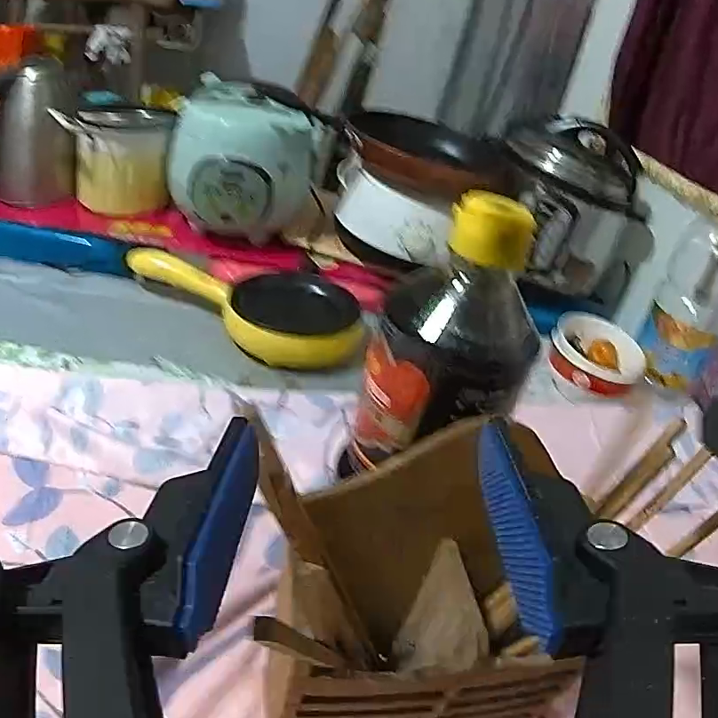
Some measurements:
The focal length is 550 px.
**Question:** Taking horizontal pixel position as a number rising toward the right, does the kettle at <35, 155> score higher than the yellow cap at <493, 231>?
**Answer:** No

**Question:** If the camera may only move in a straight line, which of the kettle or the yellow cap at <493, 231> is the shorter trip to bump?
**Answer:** The yellow cap

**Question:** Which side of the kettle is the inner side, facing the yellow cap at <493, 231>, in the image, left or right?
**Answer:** Right

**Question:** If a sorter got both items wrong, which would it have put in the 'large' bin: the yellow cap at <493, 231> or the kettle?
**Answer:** The yellow cap

